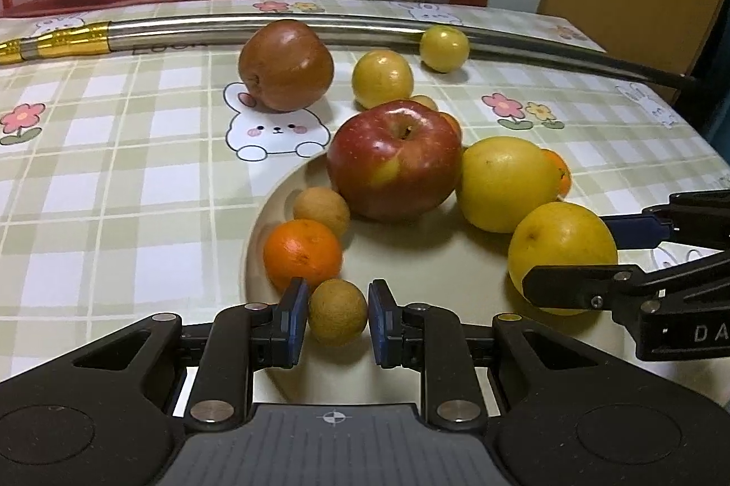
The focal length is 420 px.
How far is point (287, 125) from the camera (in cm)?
29.3
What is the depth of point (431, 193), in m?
0.200
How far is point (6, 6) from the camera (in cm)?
48.3
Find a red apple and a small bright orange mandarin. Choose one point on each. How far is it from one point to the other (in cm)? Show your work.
Red apple: at (394, 160), depth ≈ 19.2 cm
Small bright orange mandarin: at (301, 248), depth ≈ 17.8 cm
Difference across the image ≈ 5.7 cm
Depth difference = 19.2 - 17.8 = 1.4 cm
Distance = √(difference across the image² + depth difference²) = √(5.7² + 1.4²) = 5.9 cm
